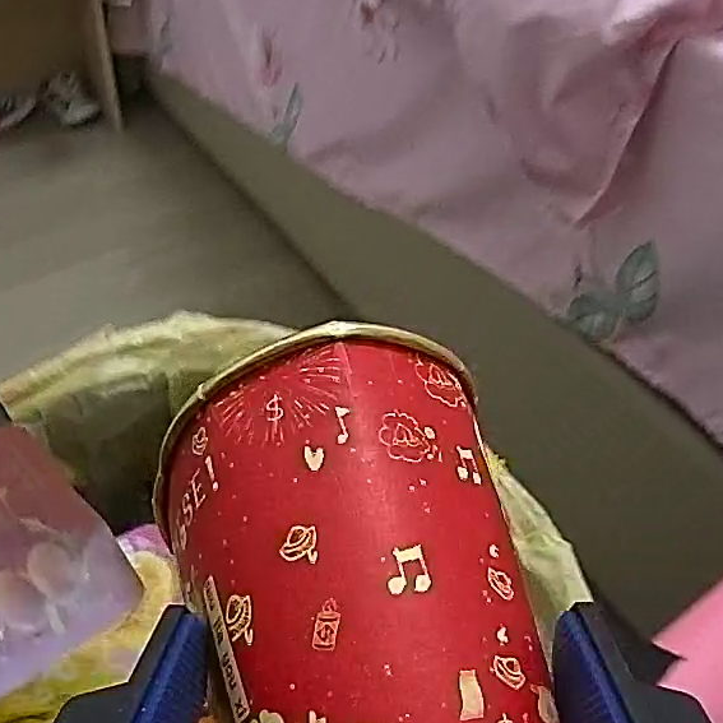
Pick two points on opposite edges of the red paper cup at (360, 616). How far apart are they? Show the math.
Real size ≈ 4.8 cm
Edges: (215, 657), (523, 572)
Apparent size = √((523 - 215)² + (657 - 572)²) = 320 px
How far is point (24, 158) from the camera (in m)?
1.543
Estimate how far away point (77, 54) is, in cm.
165.1
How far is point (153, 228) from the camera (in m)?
1.309
